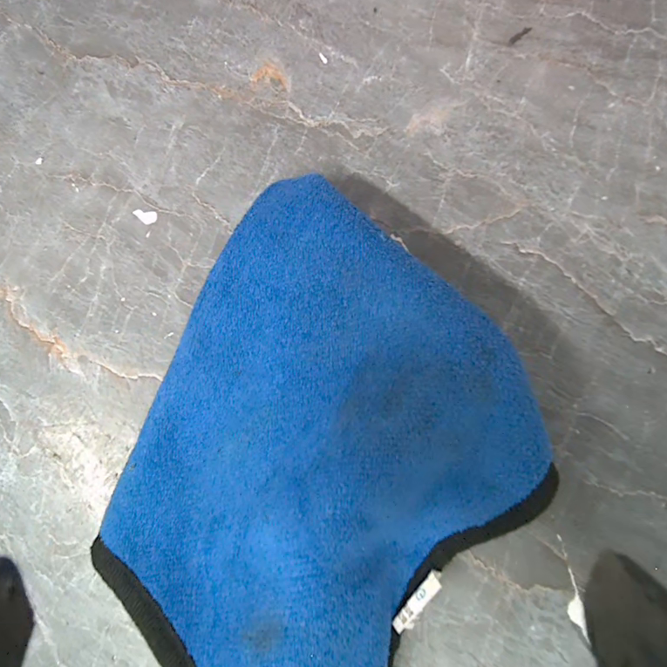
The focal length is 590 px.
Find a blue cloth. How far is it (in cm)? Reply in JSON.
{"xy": [324, 438], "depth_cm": 19.3}
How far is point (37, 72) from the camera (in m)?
0.297
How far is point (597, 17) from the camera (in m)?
0.248
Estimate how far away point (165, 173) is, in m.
0.270
